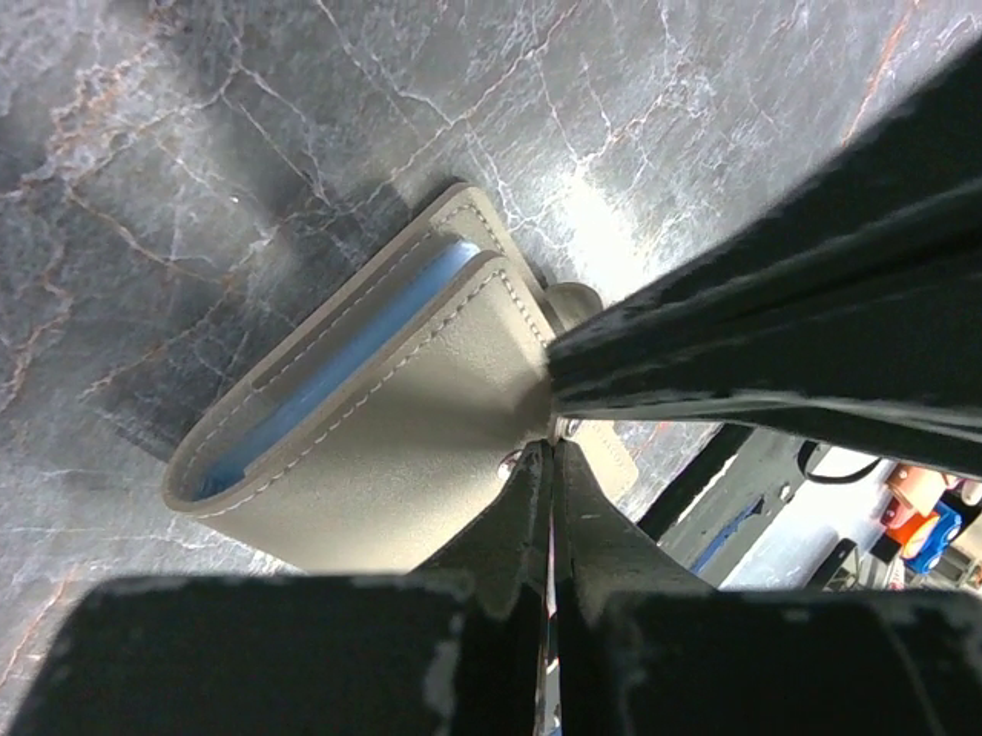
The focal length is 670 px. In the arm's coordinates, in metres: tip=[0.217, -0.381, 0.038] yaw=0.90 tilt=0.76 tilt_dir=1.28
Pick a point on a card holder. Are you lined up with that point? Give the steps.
Card holder: at (372, 479)
Spot straight below the gripper: (475, 393)
Error right in the image ≈ -0.040 m
Error up in the image ≈ 0.015 m (measured parallel to the ground, though from here the point appears below the landing spot)
Image right, in the arm's axes = (cos(yaw), sin(yaw)) = (cos(0.90), sin(0.90)) = (0.622, 0.783)
Image up, in the arm's axes = (-sin(yaw), cos(yaw)) = (-0.783, 0.622)
Move = error right × image right + error up × image up = -0.040 × (0.622, 0.783) + 0.015 × (-0.783, 0.622) = (-0.037, -0.022) m
Target = tip + move = (0.217, -0.381) + (-0.037, -0.022) = (0.180, -0.403) m
Length of the move = √((-0.037)² + (-0.022)²) = 0.043 m
Lined up (within 0.02 m)? 0.043 ≥ 0.02, so no
